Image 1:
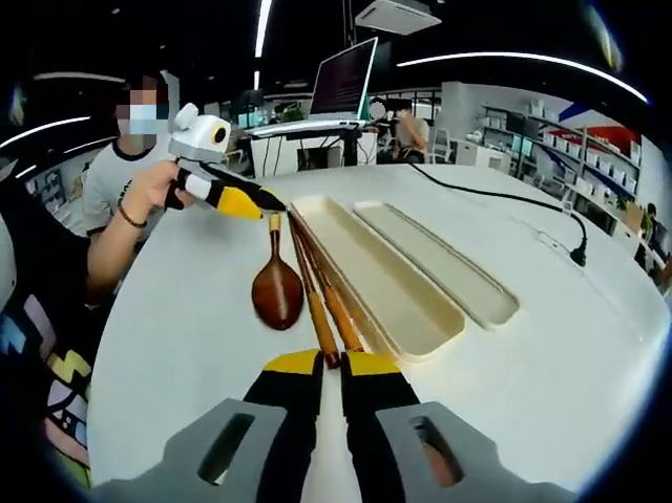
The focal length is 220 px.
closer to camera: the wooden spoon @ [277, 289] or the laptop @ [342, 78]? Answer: wooden spoon
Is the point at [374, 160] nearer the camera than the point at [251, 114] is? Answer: yep
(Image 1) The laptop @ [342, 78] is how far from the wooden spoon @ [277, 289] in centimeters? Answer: 61.8
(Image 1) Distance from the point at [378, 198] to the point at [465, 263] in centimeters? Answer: 19.2
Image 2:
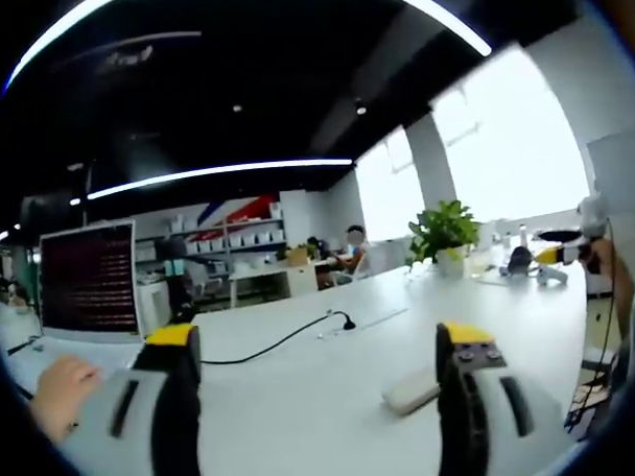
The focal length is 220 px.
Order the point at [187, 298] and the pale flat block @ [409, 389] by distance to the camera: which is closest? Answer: pale flat block @ [409, 389]
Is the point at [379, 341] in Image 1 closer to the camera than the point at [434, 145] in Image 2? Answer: yep
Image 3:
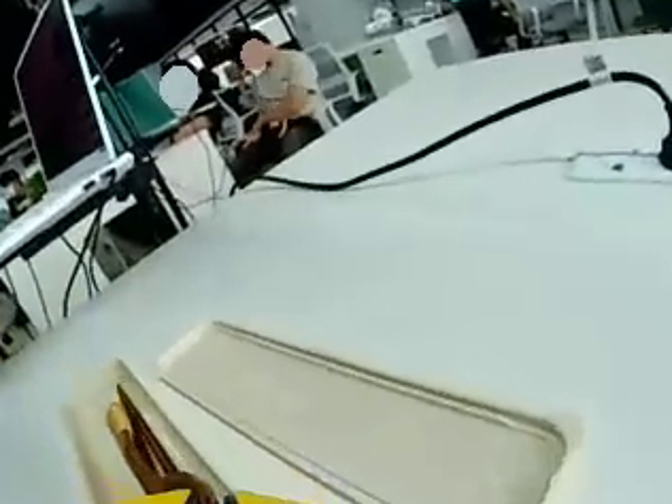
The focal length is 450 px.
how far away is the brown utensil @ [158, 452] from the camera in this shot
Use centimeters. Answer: 18.9
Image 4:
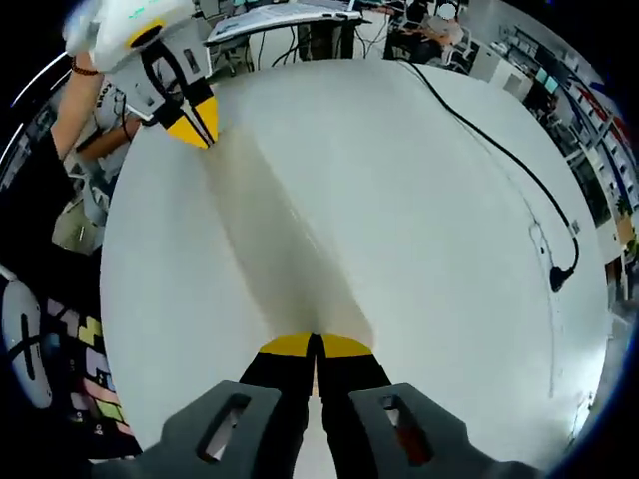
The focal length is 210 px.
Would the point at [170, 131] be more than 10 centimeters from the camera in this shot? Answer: yep
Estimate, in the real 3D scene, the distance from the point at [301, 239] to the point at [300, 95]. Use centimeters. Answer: 23.5
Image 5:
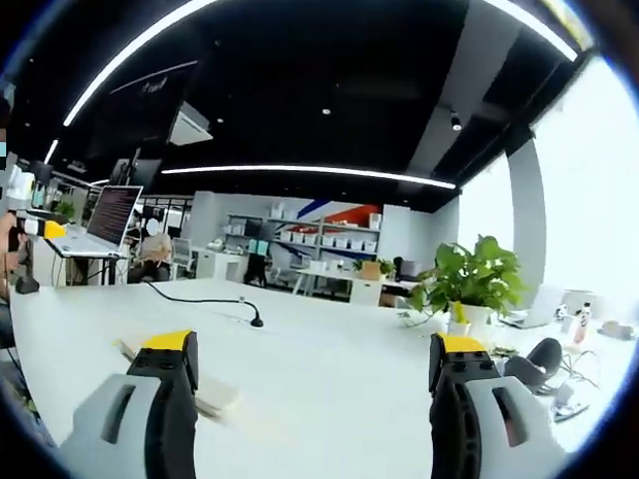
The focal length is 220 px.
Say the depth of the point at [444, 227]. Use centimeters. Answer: 431.1
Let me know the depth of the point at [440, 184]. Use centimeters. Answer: 346.2
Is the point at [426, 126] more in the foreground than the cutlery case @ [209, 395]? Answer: nope
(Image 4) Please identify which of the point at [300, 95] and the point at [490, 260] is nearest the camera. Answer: point at [490, 260]
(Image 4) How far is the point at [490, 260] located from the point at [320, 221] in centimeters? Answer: 18.5
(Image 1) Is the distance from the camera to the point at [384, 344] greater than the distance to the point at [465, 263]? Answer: nope
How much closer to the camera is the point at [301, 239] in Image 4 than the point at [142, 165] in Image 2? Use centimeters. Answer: 269.2
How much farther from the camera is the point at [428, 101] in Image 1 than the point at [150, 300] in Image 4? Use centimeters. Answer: 418.0
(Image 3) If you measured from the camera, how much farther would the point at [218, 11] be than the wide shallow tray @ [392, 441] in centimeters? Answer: 495.8
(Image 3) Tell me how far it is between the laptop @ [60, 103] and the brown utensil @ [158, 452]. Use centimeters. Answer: 51.8
